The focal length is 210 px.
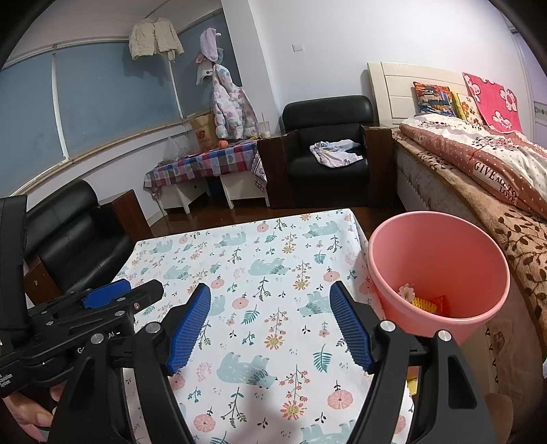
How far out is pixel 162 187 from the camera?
1917 mm

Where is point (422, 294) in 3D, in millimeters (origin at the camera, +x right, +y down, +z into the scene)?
(301, 125, 327)

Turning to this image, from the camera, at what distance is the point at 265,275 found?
0.314m

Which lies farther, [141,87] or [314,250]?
[141,87]

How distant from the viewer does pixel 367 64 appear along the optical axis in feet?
4.186

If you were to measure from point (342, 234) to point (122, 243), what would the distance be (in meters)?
1.160

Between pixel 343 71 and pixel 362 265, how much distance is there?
1980 millimetres

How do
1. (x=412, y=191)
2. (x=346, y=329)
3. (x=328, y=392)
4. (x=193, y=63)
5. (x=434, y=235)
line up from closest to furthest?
(x=346, y=329), (x=328, y=392), (x=434, y=235), (x=412, y=191), (x=193, y=63)

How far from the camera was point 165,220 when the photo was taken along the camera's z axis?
6.619 ft

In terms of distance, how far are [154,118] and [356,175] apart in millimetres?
2169

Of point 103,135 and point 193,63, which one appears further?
point 193,63

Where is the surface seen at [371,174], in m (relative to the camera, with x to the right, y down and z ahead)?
(0.639, -0.371, 1.213)

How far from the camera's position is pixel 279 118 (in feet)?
5.905

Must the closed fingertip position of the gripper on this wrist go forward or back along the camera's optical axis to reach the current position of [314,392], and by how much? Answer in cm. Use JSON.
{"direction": "forward", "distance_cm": 2.2}

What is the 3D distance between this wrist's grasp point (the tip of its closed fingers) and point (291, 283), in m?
0.164

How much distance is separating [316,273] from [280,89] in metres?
2.022

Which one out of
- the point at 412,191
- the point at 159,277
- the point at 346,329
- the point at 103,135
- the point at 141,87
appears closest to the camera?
the point at 346,329

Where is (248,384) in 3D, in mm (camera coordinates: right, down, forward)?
(-23, 154, 170)

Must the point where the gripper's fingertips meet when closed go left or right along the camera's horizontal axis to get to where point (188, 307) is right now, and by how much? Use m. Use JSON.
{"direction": "left", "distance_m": 0.039}

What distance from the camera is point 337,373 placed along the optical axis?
0.162 meters

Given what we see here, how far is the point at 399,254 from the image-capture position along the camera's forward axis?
31.3 cm

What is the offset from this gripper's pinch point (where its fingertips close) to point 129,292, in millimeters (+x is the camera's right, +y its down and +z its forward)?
(-112, 11, 2)

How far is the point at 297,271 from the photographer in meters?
0.305

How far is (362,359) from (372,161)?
4.433 ft

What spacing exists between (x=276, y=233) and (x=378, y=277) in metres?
0.230

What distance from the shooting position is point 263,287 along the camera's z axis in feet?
0.958

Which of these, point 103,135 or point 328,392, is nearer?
point 328,392
